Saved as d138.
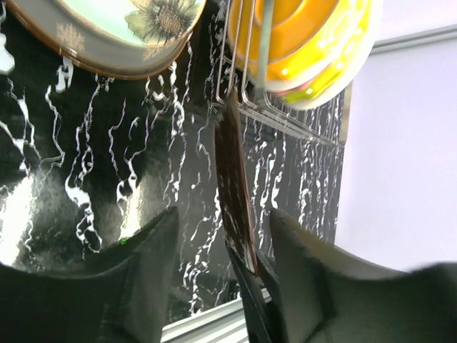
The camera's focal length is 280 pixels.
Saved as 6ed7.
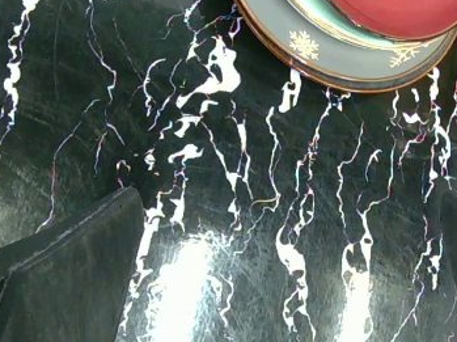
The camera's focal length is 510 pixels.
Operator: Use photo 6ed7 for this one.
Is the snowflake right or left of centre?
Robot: Right
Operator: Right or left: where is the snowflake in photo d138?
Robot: Left
